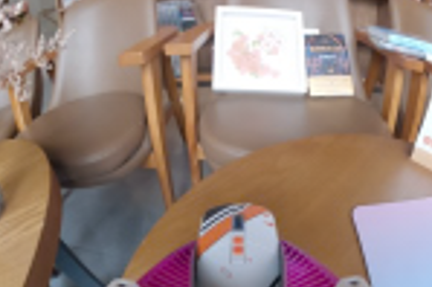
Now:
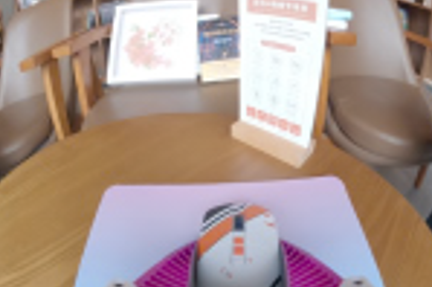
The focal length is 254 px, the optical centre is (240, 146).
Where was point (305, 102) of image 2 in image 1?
out of view
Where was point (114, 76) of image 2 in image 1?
[219, 82]
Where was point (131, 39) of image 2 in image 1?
[235, 44]
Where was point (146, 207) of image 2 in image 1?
[392, 221]
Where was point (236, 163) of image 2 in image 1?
[425, 181]
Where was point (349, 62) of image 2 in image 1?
hidden
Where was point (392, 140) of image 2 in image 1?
out of view
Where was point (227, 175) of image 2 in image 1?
[425, 191]
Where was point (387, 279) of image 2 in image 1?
out of view
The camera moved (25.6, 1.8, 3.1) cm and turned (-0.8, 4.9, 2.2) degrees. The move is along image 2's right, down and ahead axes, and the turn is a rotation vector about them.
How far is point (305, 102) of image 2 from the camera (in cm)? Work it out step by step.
In image 1: out of view, so can't triangulate
Estimated depth ≈ 26.0 cm
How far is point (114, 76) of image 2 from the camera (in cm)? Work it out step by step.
In image 1: (219, 82)
Lens distortion: too large to triangulate
Estimated depth ≈ 69.6 cm
